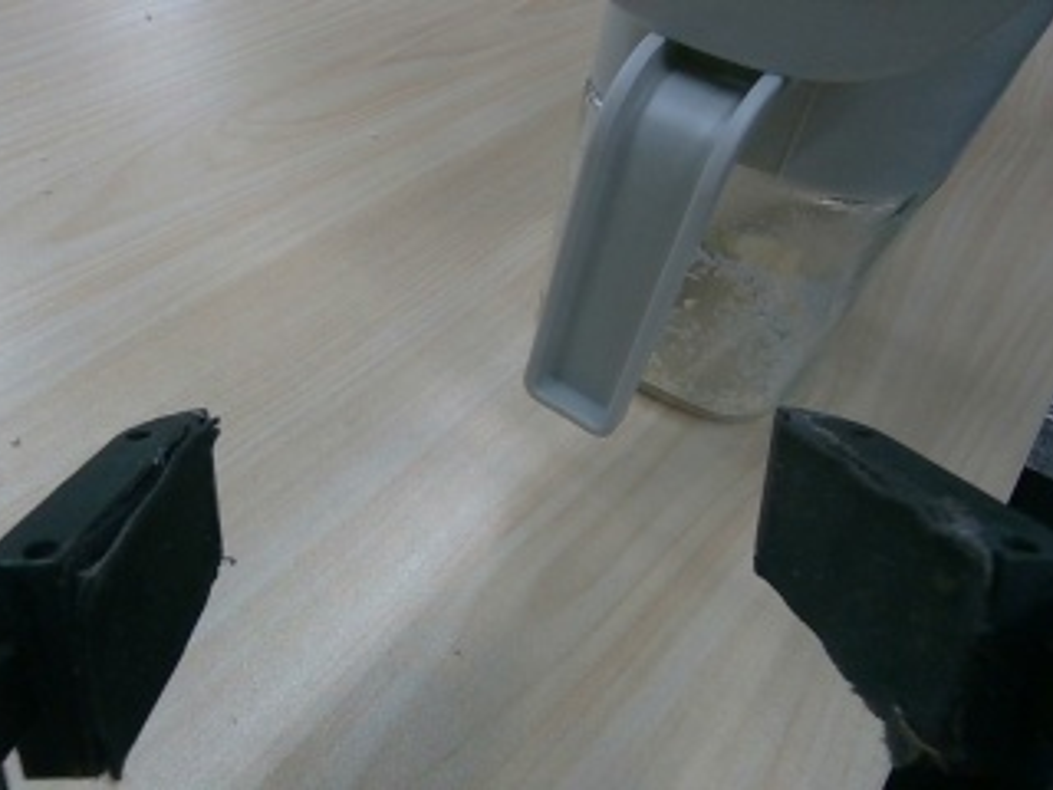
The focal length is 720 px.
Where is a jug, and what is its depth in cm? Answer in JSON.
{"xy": [738, 143], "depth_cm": 10.8}
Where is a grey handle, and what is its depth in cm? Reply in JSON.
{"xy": [682, 106], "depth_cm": 11.2}
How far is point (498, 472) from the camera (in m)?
0.166
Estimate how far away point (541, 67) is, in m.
0.311
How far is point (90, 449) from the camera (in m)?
0.161
